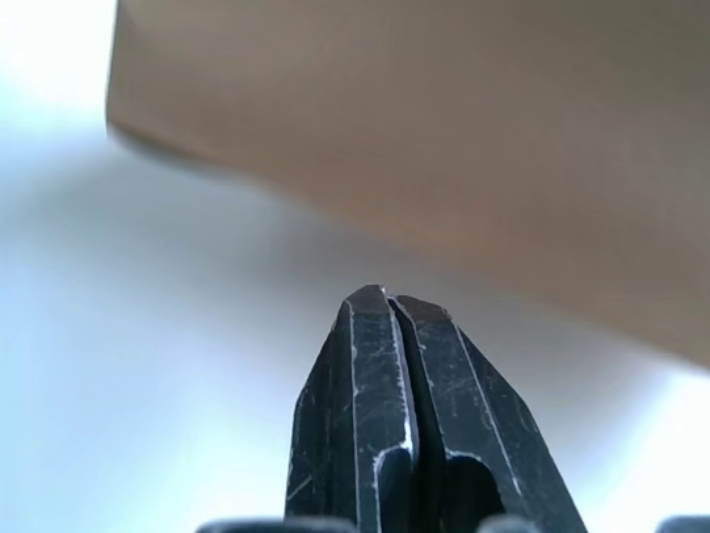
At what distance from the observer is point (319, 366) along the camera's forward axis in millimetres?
73

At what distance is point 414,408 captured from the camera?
6.5 centimetres

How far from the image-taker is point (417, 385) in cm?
6.7

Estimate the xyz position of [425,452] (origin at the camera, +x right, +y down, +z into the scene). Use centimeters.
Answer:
(0.8, 2.2, 6.2)

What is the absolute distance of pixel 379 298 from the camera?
0.083 meters

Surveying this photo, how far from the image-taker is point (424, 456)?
0.202 feet

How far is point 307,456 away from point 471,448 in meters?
0.019

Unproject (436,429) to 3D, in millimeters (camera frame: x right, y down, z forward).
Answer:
(9, 19, 61)

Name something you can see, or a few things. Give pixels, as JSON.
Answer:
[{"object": "paper", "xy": [457, 89]}]

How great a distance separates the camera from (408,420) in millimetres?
62

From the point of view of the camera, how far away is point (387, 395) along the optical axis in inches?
2.50

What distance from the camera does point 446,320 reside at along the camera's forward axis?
77mm
